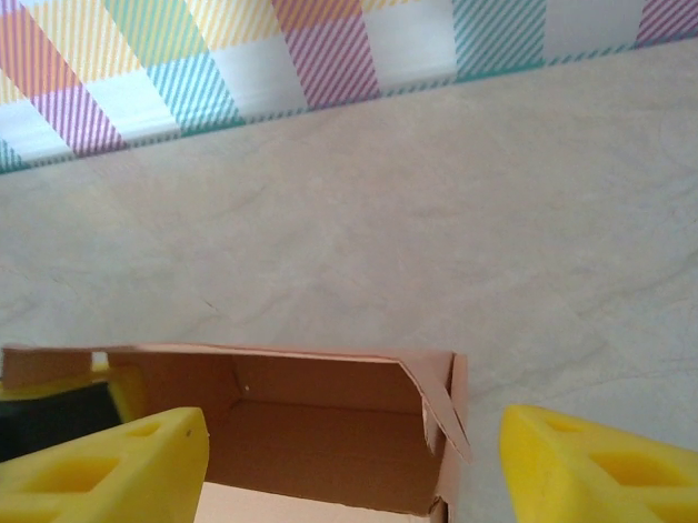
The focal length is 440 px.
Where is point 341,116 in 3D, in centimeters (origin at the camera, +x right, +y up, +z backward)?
(-0.8, 15.8, -47.6)

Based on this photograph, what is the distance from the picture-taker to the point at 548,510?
0.073 m

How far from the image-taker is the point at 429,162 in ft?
1.284

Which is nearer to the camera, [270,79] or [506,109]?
[506,109]

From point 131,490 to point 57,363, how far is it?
0.453ft

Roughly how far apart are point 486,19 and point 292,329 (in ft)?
1.181

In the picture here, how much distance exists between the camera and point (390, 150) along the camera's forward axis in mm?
416

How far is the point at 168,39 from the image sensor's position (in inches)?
18.64

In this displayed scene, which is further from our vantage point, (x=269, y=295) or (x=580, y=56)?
(x=580, y=56)

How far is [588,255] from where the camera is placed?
0.292 m

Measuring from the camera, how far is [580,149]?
35.5 centimetres

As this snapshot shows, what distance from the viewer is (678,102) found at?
35.9cm

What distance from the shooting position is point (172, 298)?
36.7cm

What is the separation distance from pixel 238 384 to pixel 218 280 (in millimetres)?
117

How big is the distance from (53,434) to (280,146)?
1.222ft

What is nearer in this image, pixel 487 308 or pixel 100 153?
pixel 487 308

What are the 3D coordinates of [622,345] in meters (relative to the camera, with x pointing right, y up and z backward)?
(0.157, -0.049, -0.250)

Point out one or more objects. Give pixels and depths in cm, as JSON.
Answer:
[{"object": "plaid strip", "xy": [217, 63], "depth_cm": 49.1}]
